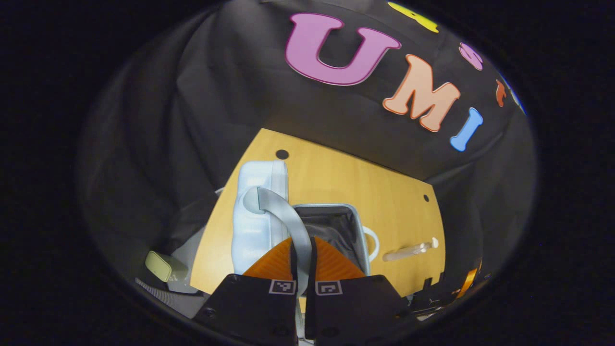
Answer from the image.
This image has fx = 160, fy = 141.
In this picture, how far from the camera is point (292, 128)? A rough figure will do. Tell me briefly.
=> The depth is 0.62 m.
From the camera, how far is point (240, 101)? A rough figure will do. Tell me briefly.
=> I'd say 0.51 m.
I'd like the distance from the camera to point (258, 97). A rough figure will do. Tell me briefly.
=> 0.50 m from the camera.
